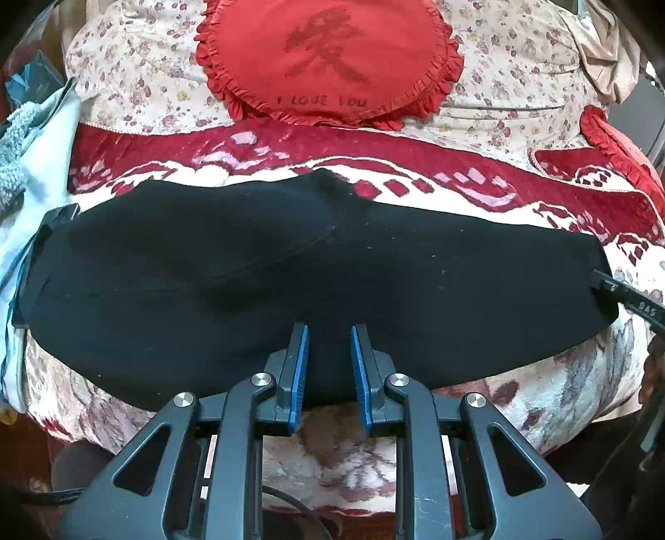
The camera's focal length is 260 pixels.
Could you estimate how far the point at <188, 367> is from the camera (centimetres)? Depth: 11.3 centimeters.
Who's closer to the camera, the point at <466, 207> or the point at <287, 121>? Pretty sure it's the point at <466, 207>.
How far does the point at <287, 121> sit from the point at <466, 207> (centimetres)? The distance is about 29.0 centimeters.
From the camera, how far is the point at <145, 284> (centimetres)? The point at <145, 284> sits about 12.7 centimeters away.
